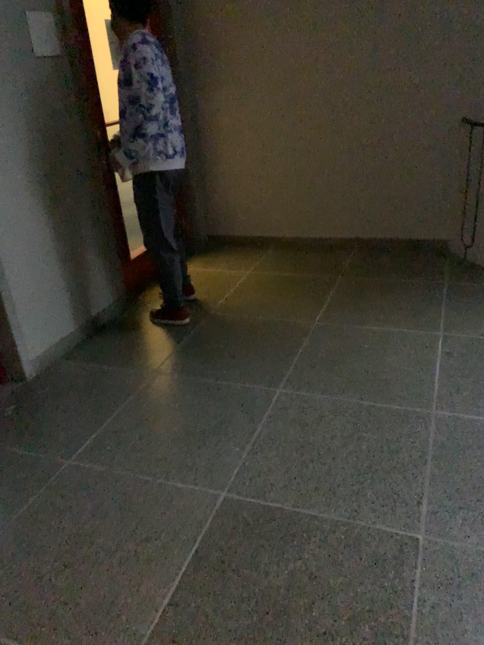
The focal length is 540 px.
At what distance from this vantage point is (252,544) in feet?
5.59

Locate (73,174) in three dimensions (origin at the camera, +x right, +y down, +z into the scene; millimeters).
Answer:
(-947, -799, 3039)

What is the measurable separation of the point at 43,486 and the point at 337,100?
3.20 meters

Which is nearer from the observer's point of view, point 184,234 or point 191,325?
point 191,325

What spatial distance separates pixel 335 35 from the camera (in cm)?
370

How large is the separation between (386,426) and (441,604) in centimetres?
80

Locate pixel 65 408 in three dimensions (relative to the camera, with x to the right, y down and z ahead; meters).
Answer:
(-0.82, 0.43, 2.51)

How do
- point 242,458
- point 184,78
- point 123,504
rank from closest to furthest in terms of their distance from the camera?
point 123,504
point 242,458
point 184,78

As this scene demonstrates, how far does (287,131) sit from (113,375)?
2391 mm

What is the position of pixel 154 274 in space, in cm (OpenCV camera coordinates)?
(-62, -29, 383)

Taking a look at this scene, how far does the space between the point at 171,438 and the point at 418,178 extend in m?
2.75

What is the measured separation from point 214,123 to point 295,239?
3.68 feet

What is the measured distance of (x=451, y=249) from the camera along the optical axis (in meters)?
3.99

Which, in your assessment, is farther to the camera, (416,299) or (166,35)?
(166,35)

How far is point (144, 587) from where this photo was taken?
5.24 feet

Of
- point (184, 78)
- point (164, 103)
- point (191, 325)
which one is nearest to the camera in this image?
point (164, 103)

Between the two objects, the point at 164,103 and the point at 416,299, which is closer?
the point at 164,103

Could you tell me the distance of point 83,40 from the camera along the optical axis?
3.13m

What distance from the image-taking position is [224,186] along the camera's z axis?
448 cm

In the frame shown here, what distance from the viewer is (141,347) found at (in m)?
3.01

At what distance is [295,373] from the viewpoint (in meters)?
2.62

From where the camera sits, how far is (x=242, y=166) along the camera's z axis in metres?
4.34

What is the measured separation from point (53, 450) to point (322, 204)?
9.37ft
